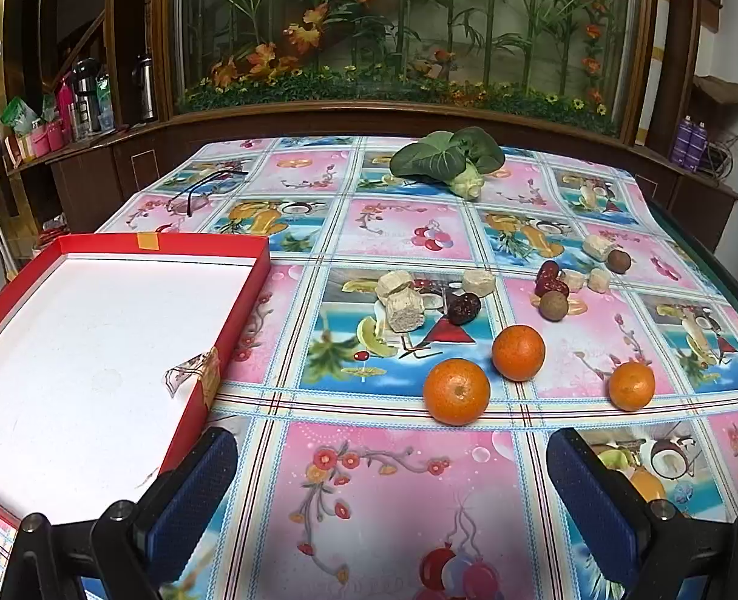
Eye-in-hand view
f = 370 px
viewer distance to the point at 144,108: 1.213 meters.
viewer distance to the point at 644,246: 0.375 meters.
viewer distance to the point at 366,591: 0.120 meters.
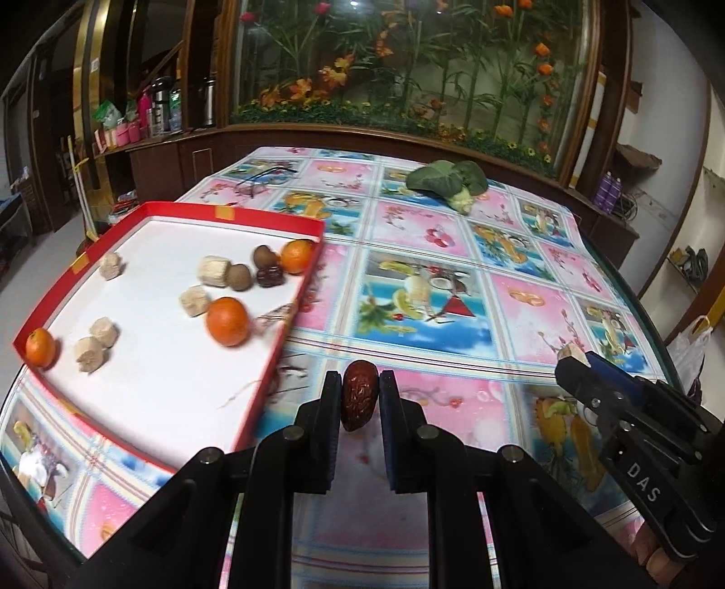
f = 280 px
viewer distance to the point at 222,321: 0.167 meters.
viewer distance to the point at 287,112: 1.057 meters.
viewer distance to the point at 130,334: 0.167 meters.
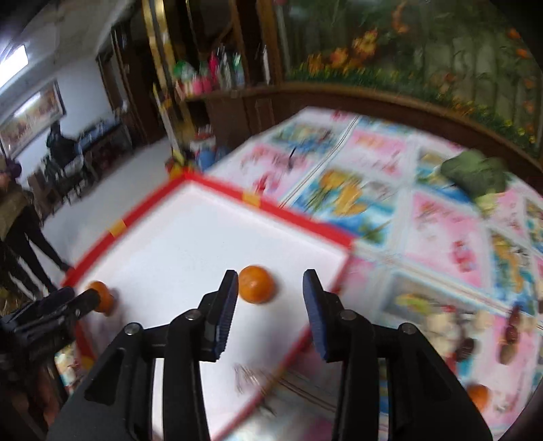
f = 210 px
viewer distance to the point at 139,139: 2.987 meters.
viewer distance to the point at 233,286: 0.104 meters.
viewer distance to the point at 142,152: 2.867 meters.
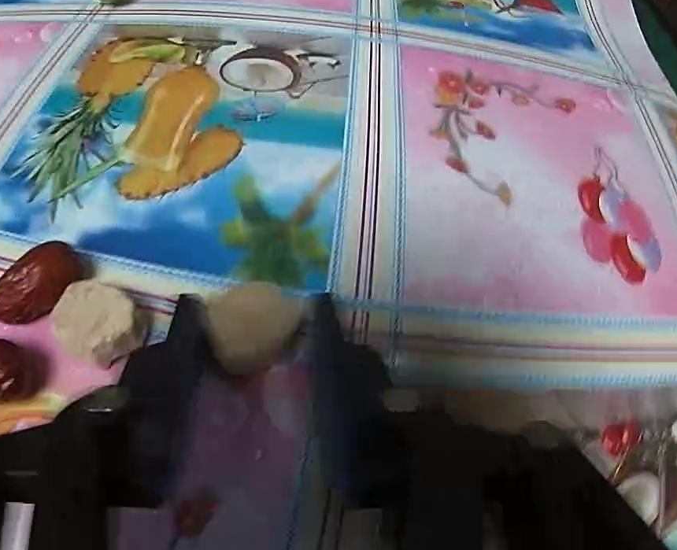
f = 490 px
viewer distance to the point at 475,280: 0.144 meters.
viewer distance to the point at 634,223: 0.163 meters.
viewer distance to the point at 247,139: 0.161 meters.
